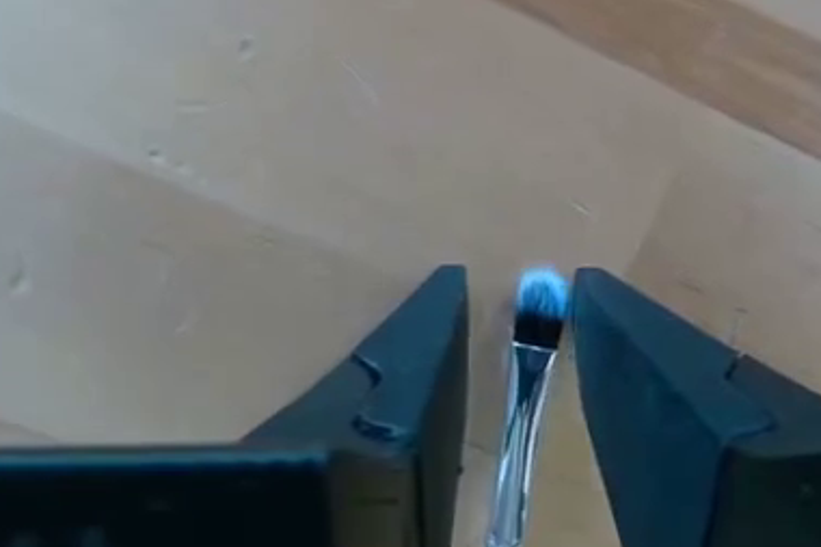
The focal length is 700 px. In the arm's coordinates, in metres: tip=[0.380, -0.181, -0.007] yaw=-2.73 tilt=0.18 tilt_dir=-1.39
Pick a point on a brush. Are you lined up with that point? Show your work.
Brush: at (541, 301)
Going straight down, the gripper lands at: (531, 297)
Error right in the image ≈ 0.000 m
Error up in the image ≈ 0.001 m
Image right, in the arm's axes = (cos(yaw), sin(yaw)) = (cos(-2.73), sin(-2.73)) = (-0.916, -0.400)
Image up, in the arm's axes = (-sin(yaw), cos(yaw)) = (0.400, -0.916)
Move = error right × image right + error up × image up = 0.000 × (-0.916, -0.400) + 0.001 × (0.400, -0.916) = (0.000, -0.001) m
New position = tip + move = (0.380, -0.181) + (0.000, -0.001) = (0.380, -0.182) m
Length of the move = √(0.000² + (-0.001)²) = 0.001 m
Lined up (within 0.02 m)? 0.001 < 0.02, so yes
